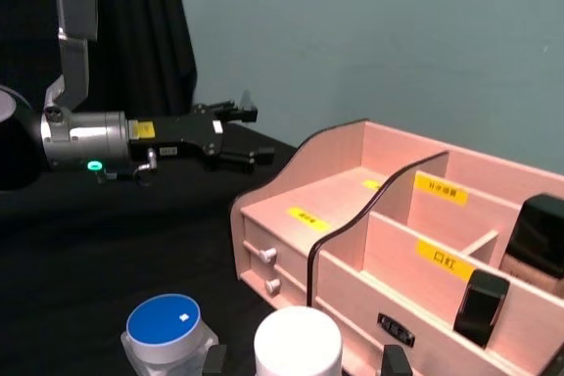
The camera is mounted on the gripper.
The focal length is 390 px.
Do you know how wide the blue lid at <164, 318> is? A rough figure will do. about 0.05 m
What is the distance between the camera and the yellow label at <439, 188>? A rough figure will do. about 0.33 m
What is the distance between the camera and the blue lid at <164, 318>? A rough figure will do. about 0.29 m
